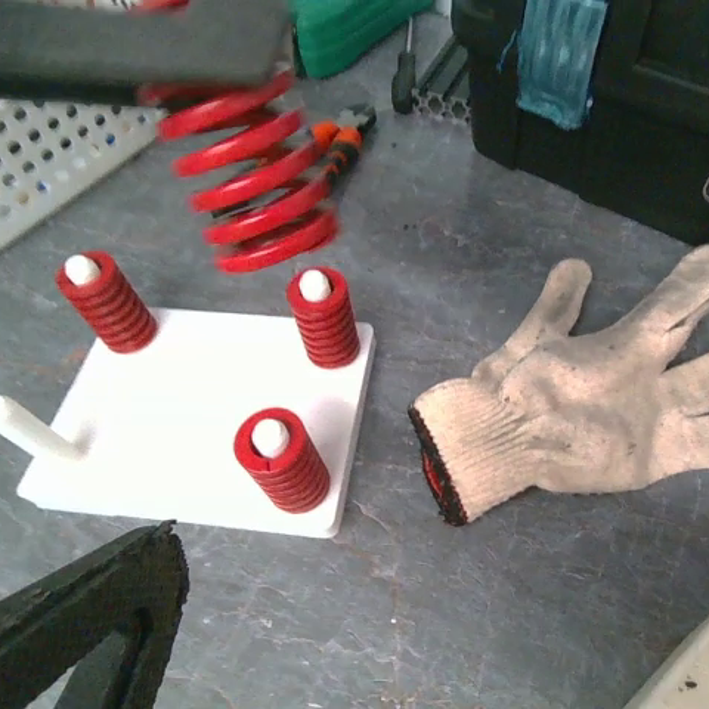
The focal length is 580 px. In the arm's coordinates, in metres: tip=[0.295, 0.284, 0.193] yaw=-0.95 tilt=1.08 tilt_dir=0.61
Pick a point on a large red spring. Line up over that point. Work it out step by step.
Large red spring: pixel (102, 294)
Where the gripper would land: (432, 687)
Offset right in the picture ≈ -0.167 m
Offset up in the picture ≈ 0.166 m
Picture right, in the arm's axes = (cos(yaw), sin(yaw)) = (cos(-0.95), sin(-0.95)) = (0.582, -0.813)
Picture up, in the arm's axes = (-sin(yaw), cos(yaw)) = (0.813, 0.582)
Move = offset right × picture right + offset up × picture up = -0.167 × (0.582, -0.813) + 0.166 × (0.813, 0.582) = (0.038, 0.232) m
Goal = tip + move = (0.295, 0.284) + (0.038, 0.232) = (0.333, 0.516) m
Distance to move = √(0.038² + 0.232²) = 0.235 m
Lined up already (within 0.02 m)? 0.235 ≥ 0.02, so no
